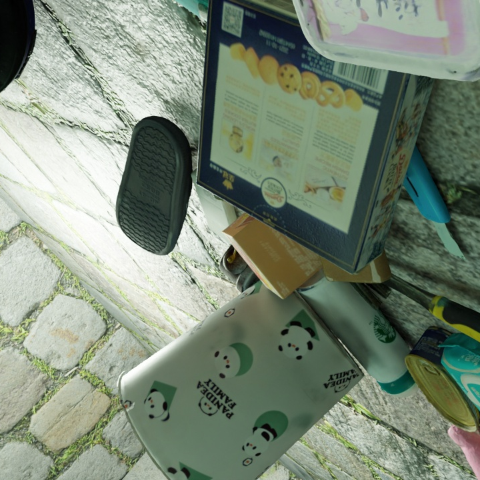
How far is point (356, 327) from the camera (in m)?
0.75
